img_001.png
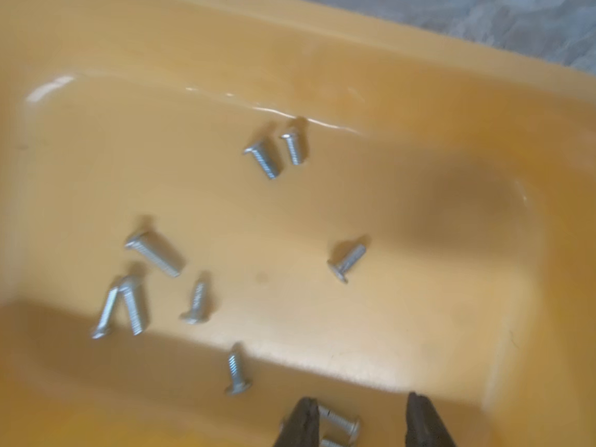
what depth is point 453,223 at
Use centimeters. 13.7 centimetres
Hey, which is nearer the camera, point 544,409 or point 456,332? point 544,409
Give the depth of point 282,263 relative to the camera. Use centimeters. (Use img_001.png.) 15.6 centimetres
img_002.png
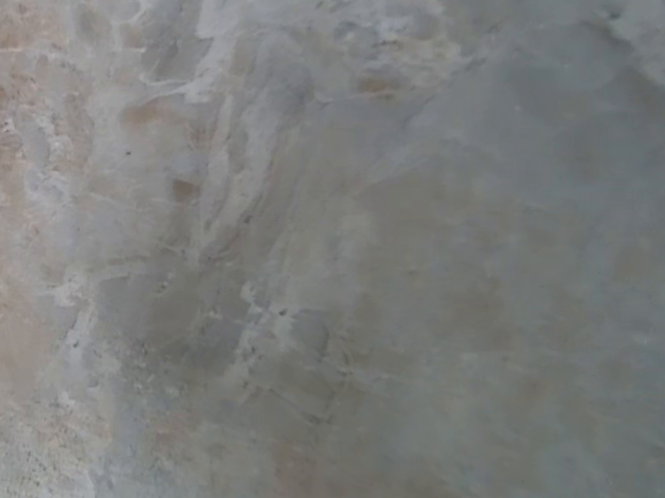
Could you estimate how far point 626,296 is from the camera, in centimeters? 12.6 centimetres
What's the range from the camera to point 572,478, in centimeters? 12.7 centimetres
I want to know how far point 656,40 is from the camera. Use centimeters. 12.6 centimetres
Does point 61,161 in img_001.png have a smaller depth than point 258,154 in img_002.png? no
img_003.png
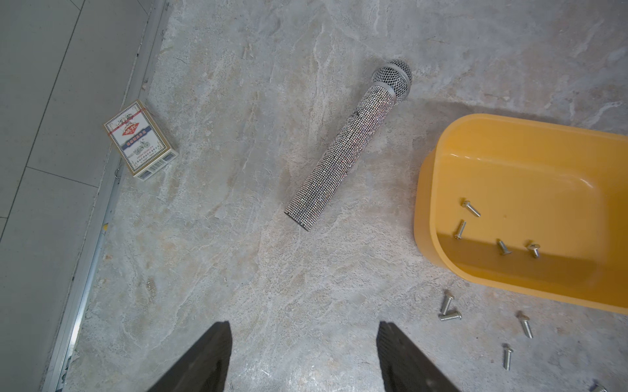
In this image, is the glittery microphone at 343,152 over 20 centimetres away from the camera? yes
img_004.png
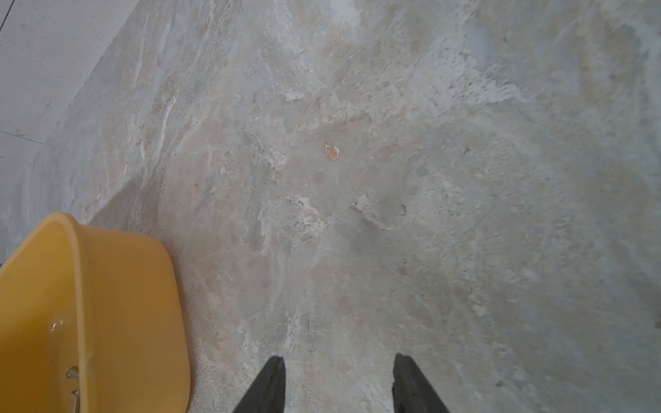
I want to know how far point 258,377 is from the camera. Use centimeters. 8.2 centimetres
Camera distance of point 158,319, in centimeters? 18.2 centimetres
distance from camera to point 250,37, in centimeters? 21.6 centimetres
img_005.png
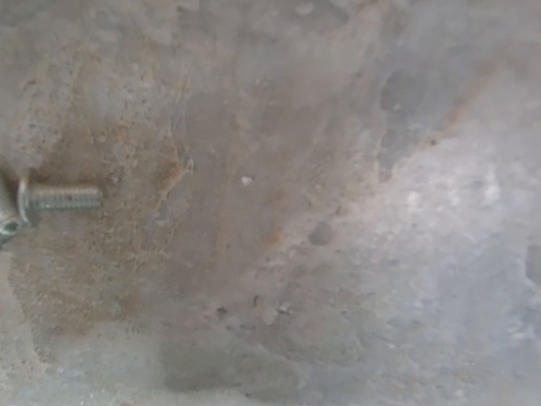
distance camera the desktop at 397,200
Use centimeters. 8.7 centimetres
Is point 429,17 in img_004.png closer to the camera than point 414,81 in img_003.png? yes
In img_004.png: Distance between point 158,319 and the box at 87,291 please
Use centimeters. 4.4 centimetres
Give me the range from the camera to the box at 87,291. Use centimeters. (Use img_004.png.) 15.3 centimetres
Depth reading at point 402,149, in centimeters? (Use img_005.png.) 8.4 centimetres
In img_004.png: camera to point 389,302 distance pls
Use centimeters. 13.4 centimetres
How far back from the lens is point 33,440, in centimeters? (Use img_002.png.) 13.0 centimetres
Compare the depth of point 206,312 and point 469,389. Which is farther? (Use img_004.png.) point 206,312
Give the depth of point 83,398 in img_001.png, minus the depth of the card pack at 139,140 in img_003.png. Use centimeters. -10.1 centimetres
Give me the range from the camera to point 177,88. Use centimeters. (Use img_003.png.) 31.9 centimetres
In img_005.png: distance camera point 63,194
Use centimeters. 8.2 centimetres
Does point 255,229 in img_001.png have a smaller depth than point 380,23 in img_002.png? no
